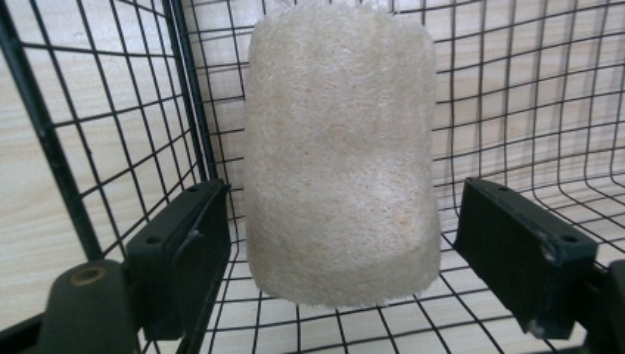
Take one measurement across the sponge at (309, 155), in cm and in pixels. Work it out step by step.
Actual size: about 4.9 cm
Edges: (245, 158), (429, 152)
Apparent size = sqrt((429 - 245)^2 + (158 - 152)^2) = 184 px
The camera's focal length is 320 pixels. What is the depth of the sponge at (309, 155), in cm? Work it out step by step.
Distance from the camera = focal length * actual size / apparent size = 320 * 4.9 / 184 = 8.5 cm
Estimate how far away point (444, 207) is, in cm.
15.8
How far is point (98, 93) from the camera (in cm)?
12.8
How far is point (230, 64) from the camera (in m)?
0.13
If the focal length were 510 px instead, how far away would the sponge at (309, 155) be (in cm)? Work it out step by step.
Distance from the camera = focal length * actual size / apparent size = 510 * 4.9 / 184 = 13.6 cm
